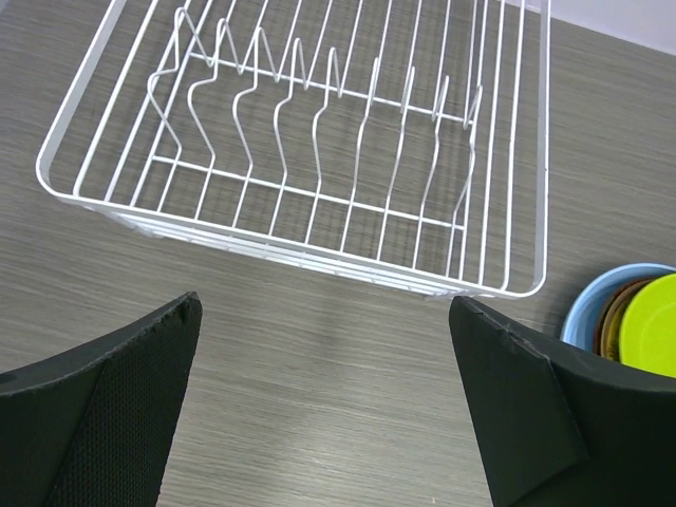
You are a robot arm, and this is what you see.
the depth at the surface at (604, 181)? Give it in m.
About 0.422 meters
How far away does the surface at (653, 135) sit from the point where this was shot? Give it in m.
About 0.450 meters
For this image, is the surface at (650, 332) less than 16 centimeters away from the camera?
No
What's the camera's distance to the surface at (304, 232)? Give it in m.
About 0.358 meters
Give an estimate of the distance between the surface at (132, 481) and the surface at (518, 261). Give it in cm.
About 35.9 centimeters
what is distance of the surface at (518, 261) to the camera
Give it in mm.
About 382 millimeters
